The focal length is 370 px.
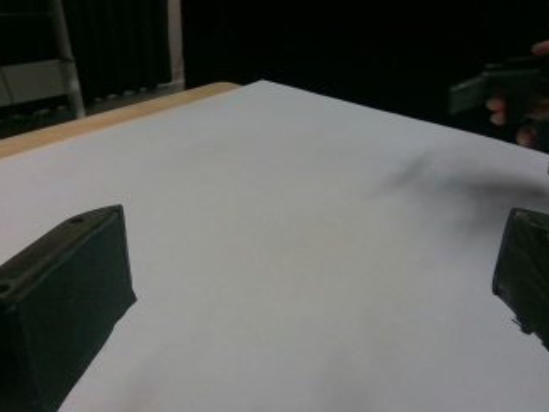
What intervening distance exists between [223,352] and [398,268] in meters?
0.152

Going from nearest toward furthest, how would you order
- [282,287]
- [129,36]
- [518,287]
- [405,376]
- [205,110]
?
[518,287], [405,376], [282,287], [205,110], [129,36]

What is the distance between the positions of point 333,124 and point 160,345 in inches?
16.21

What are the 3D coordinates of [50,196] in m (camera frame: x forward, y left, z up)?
(0.334, 0.201, 0.008)

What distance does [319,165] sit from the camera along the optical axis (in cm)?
43.0

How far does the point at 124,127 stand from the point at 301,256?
30.8 cm

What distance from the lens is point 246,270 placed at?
0.277m

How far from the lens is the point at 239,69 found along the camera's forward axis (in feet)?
3.982

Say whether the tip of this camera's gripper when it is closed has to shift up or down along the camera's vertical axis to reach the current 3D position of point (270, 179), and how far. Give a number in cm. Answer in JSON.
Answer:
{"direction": "up", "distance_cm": 3.5}

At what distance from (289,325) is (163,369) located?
7.9 centimetres

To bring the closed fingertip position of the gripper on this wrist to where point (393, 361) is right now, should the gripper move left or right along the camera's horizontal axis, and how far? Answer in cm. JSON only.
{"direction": "right", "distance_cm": 6.1}

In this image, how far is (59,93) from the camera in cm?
152.7

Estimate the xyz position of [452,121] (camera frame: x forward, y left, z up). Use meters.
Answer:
(0.805, -0.387, 0.185)

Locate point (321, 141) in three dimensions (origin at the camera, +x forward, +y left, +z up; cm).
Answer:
(48.7, -6.2, 8.4)

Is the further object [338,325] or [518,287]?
[338,325]

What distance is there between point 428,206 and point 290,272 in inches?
6.94

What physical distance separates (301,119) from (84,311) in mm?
505

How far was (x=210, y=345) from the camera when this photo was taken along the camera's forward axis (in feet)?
0.722

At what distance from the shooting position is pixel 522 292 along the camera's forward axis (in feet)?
0.256

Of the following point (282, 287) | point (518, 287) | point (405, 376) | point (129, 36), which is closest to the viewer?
point (518, 287)

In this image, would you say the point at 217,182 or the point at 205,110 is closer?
the point at 217,182

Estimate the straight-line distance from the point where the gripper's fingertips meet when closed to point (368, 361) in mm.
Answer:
144

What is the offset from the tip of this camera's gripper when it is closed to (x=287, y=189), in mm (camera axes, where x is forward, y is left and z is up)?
(264, -3, 24)

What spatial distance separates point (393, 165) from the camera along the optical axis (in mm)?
445

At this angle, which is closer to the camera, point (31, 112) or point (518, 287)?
point (518, 287)

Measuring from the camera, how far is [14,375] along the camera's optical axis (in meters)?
0.059

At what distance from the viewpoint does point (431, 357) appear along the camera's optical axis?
0.226 meters
